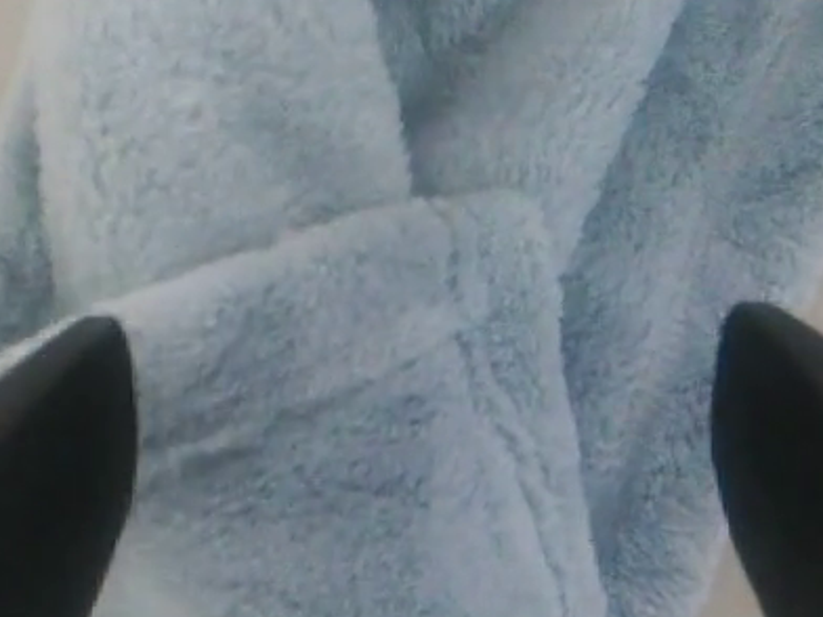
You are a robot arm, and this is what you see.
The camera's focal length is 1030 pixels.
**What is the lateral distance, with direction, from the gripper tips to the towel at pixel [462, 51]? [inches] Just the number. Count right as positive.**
+0.2

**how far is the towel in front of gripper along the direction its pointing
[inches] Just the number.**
3.6

